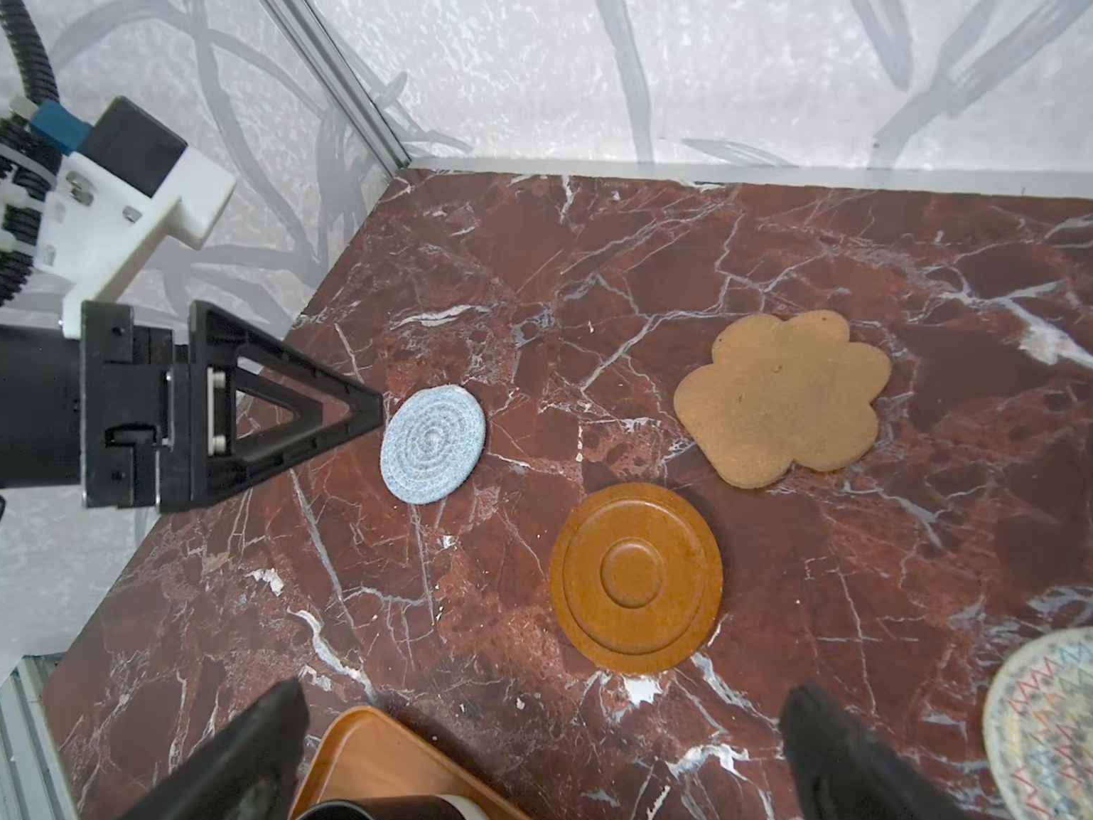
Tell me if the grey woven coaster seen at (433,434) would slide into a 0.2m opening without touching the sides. yep
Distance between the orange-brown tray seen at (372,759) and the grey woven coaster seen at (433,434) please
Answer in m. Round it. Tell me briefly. Around 0.23m.
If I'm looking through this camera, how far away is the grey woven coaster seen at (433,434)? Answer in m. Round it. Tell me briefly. Roughly 0.42m.
